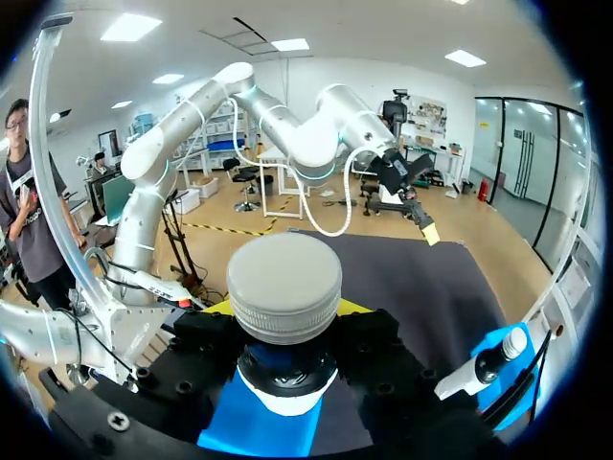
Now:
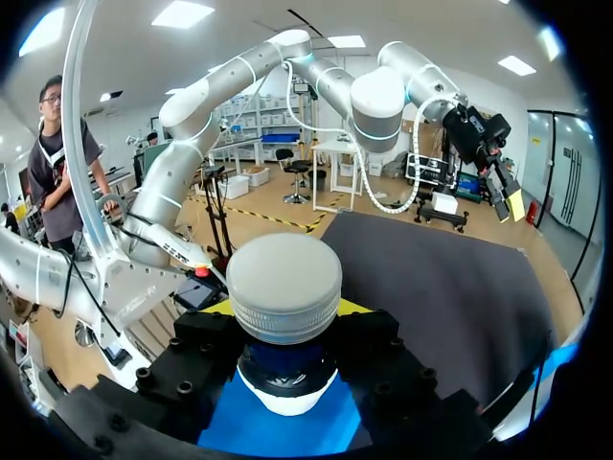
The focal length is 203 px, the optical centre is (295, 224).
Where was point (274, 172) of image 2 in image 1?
[222, 181]
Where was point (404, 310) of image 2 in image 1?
hidden
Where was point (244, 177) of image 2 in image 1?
[195, 190]
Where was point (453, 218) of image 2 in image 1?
[401, 207]
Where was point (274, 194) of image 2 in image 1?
[225, 203]
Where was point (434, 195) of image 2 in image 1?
[380, 187]
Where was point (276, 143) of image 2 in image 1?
[222, 150]
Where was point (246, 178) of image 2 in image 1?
[197, 191]
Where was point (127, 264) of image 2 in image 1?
[125, 310]
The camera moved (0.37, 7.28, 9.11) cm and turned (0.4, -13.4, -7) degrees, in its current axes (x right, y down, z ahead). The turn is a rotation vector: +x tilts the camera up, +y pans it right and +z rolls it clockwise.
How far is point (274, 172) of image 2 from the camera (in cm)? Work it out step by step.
Same point in image 1: (222, 181)
Lens distortion: small
Without the rotation = (222, 181) rotated by (-0.4, 13.4, 7) degrees = (278, 179)
Shift in y = 179 - 172 = 7 px, too small to triangulate
Depth by eye: about 375.0 cm
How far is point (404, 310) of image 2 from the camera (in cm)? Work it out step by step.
Same point in image 1: hidden, so can't triangulate
Depth by eye: about 27.1 cm
